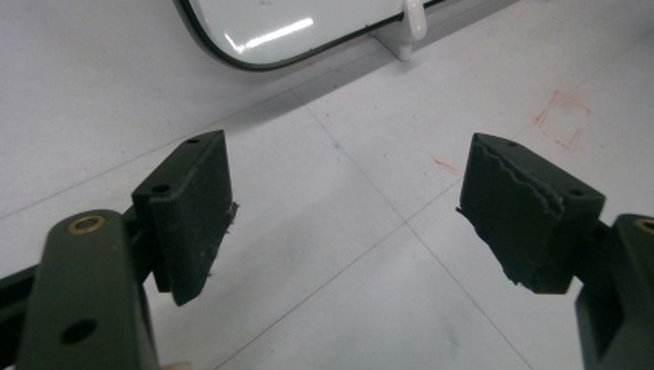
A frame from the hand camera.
The point at (x=560, y=34) and the point at (x=503, y=185): which of them is farther from the lens?
=> point at (x=560, y=34)
Can you tell how far the point at (x=361, y=91) is from the camera (mm)?
=> 189
Depth comparison between the point at (x=82, y=22) and the point at (x=397, y=324): which is farther?
=> point at (x=82, y=22)
From the camera, how far is the point at (x=407, y=114) (mm)?
=> 187
Find out if the point at (x=196, y=190) is farther than 200 mm from the camera
Reply YES or NO.
=> NO
Estimate the real-world distance between the point at (x=397, y=324) and the point at (x=196, y=190). Answer in mm.
=> 96
